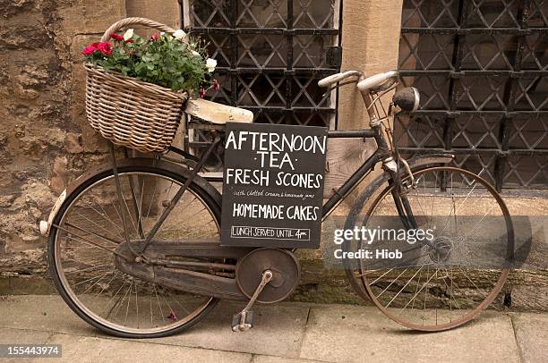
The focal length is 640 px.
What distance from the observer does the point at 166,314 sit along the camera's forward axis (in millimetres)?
3568

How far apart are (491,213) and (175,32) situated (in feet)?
6.68

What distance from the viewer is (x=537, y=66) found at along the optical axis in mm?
3631

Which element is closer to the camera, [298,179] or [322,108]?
[298,179]

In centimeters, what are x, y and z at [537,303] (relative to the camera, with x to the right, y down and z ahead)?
(148, 68, 356)

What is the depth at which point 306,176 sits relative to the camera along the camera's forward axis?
310cm

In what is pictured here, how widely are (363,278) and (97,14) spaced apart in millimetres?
1910

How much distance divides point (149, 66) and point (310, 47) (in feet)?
3.84

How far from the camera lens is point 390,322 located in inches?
138

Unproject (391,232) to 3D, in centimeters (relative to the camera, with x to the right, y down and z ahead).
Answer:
(62, 27, 337)

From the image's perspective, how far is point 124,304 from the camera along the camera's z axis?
3.64m

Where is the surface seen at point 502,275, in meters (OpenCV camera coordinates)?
(1.23, 0.51, 3.44)

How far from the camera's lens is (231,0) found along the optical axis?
138 inches

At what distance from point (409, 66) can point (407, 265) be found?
3.75ft

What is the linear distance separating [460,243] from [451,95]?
87 cm

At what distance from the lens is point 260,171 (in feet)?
10.1

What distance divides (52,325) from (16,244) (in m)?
0.52

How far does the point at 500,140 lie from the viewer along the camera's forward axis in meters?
3.78

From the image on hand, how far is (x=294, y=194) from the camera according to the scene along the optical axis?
3.12m
